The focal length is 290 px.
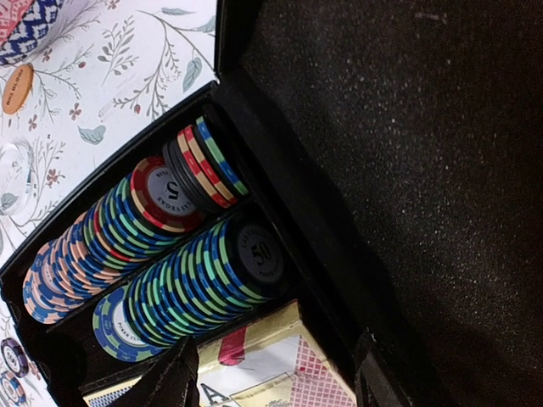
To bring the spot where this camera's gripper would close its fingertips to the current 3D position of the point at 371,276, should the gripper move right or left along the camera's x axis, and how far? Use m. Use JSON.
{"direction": "right", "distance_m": 0.035}

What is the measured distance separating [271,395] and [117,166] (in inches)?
4.91

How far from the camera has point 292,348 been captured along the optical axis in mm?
104

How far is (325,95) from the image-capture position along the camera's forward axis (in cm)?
7.9

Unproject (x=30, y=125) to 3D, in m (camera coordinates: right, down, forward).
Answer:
(-0.198, -0.063, 0.172)

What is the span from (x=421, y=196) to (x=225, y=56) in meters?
0.086

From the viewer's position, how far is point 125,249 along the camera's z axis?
116 mm

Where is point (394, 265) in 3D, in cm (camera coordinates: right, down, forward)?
(4.1, 2.2, 9.1)

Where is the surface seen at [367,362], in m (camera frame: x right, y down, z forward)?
(0.030, 0.052, 0.080)

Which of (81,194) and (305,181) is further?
(81,194)

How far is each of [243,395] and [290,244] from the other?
7.0cm

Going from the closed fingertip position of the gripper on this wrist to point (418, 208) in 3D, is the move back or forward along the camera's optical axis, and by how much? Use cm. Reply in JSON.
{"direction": "back", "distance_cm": 2.4}

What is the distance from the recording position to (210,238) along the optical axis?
0.368 feet

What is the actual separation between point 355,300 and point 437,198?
57mm

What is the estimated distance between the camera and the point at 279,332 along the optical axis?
4.08 inches

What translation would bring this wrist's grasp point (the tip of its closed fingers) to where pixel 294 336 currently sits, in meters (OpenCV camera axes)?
(0.007, -0.001, 0.010)

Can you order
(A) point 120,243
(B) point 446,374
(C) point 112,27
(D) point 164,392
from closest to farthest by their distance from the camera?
(D) point 164,392 < (B) point 446,374 < (A) point 120,243 < (C) point 112,27

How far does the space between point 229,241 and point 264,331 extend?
1.53 inches

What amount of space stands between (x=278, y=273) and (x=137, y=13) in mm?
200

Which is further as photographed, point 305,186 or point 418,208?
point 305,186

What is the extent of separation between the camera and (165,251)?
5.33 inches

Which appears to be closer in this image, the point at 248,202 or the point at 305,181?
the point at 305,181

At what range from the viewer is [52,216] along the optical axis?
12.8cm

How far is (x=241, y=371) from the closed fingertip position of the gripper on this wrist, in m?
0.025

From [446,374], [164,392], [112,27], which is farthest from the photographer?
[112,27]

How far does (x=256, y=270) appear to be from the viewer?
0.111 metres

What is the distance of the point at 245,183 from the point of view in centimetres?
11.4
